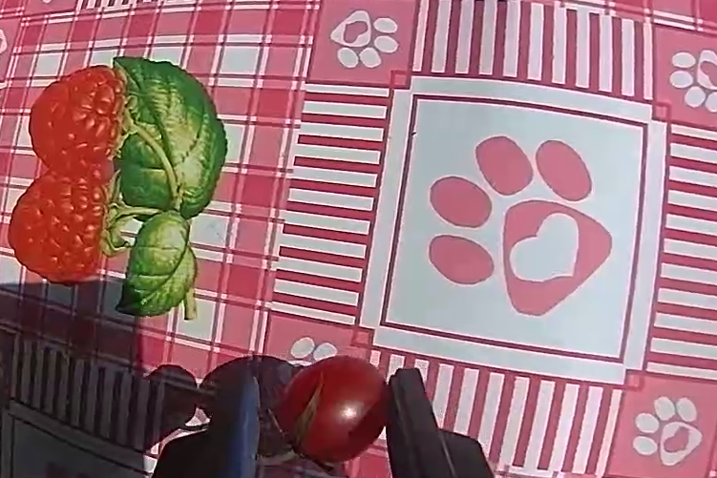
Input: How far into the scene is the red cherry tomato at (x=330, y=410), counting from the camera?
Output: ~11.3 cm.
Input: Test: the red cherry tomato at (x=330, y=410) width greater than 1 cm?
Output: Yes.
